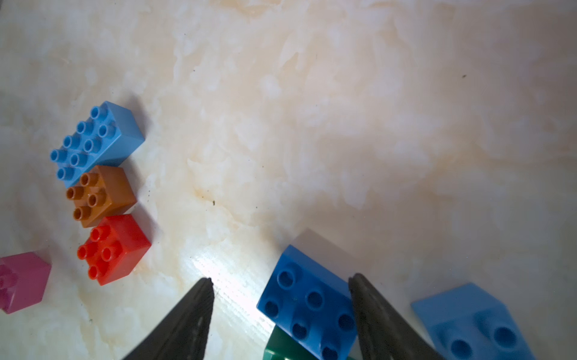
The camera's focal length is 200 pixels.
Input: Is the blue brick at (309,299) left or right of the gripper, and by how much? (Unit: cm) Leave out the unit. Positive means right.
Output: +1.3
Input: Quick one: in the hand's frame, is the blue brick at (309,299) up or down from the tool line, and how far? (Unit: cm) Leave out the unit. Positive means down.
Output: +1.0
